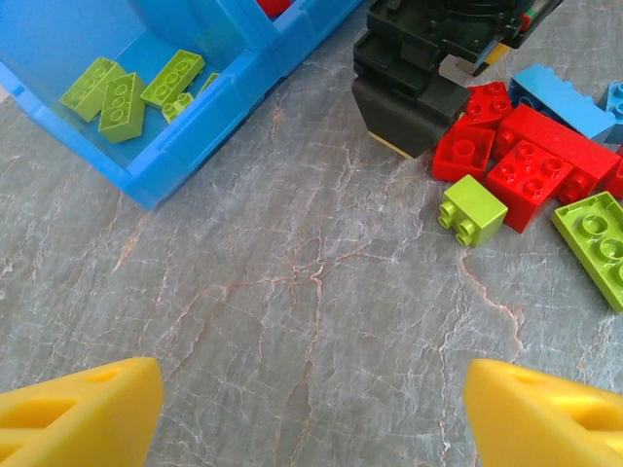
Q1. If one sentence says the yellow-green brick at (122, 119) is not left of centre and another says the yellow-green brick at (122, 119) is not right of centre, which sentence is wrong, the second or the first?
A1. The first.

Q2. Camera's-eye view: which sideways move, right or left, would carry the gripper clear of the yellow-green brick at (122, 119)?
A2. Right.

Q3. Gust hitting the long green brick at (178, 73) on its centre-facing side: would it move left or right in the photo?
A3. Left.

